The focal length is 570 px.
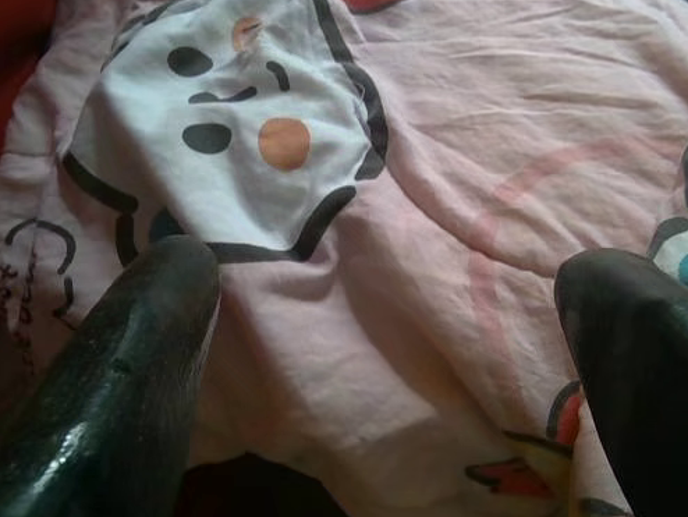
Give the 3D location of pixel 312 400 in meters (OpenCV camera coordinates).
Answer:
(-0.013, 0.059, 0.237)

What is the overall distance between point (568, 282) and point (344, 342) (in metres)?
0.154

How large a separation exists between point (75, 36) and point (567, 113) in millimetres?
329

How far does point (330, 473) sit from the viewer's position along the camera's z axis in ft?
0.849

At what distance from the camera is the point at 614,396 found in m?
0.081

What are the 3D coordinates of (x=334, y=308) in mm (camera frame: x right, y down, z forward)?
(-4, 22, 249)

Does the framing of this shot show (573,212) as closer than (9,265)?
Yes

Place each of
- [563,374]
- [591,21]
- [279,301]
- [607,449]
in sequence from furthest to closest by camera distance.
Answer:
[591,21] > [279,301] > [563,374] > [607,449]

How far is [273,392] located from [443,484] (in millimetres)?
86

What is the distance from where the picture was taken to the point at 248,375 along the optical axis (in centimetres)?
25.3

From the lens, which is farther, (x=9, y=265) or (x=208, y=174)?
(x=9, y=265)

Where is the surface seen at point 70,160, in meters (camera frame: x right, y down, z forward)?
(-0.148, -0.053, 0.301)

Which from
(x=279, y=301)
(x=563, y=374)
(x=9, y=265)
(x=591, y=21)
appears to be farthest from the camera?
(x=9, y=265)

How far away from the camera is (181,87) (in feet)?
0.968

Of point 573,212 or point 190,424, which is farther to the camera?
point 573,212

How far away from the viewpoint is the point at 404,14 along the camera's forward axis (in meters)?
0.317

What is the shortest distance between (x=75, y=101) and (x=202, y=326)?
326 mm

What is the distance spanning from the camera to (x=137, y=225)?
0.284 meters

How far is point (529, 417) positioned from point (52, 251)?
249 mm

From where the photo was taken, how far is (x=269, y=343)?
0.242 meters

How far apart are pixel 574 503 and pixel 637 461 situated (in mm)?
142

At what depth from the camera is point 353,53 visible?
0.308 m

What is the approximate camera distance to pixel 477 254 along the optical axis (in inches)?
9.44
